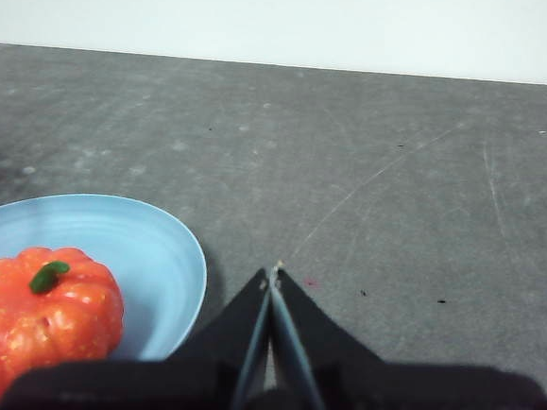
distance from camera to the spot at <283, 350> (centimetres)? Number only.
10.0
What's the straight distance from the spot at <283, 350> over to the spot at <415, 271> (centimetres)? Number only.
24.2
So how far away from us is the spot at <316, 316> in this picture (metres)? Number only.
0.098
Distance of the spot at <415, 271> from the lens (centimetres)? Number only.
31.9
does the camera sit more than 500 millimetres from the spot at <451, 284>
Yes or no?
No
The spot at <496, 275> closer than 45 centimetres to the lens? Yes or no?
Yes
